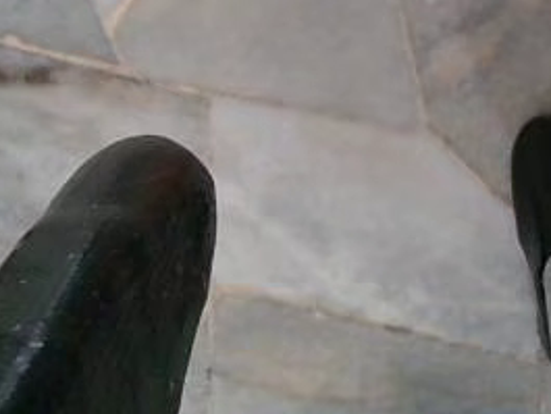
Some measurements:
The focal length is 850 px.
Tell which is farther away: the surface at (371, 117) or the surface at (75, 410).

The surface at (371, 117) is the farther one.

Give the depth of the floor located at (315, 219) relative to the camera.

About 70.1 cm from the camera.

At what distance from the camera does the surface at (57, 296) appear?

7.1 cm.

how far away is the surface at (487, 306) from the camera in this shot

Roughly 67.2 cm.

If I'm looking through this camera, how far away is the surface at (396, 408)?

Approximately 71.2 cm.

